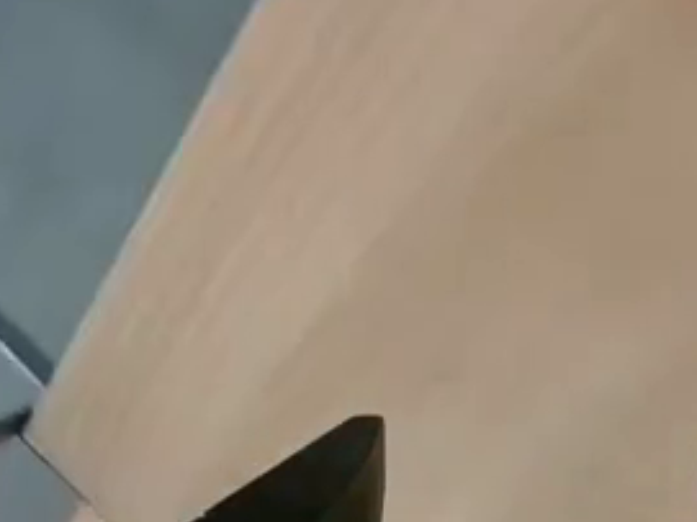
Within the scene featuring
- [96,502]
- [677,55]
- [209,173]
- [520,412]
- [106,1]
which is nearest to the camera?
[677,55]

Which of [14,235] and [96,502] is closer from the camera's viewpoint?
[96,502]

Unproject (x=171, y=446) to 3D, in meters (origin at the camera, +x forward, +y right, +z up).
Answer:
(0.216, -0.044, -0.047)

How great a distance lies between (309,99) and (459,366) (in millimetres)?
64

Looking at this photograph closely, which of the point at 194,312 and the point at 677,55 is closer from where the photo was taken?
the point at 677,55

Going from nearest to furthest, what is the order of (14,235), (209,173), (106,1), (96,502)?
(209,173) → (96,502) → (106,1) → (14,235)

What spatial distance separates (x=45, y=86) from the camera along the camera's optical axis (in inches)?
56.39

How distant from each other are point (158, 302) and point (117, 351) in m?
0.02

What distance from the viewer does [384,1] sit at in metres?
0.17

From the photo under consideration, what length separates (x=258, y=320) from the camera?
19.5cm

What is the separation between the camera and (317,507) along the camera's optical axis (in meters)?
0.08

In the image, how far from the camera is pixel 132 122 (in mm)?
1368

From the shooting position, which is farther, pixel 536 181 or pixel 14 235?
pixel 14 235

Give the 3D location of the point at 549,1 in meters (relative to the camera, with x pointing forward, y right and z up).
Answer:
(0.151, 0.037, 0.047)

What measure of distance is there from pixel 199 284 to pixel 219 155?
0.102 ft

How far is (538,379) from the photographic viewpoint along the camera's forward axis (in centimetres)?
16.6

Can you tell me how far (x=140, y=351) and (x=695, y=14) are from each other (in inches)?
5.84

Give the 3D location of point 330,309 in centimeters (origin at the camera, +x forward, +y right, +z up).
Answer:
(18.6, -0.3, -1.1)

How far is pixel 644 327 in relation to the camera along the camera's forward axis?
15.4cm

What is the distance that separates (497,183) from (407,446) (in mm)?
62

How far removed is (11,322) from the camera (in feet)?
5.22

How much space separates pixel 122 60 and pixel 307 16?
1.25m

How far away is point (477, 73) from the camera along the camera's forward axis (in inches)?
6.28
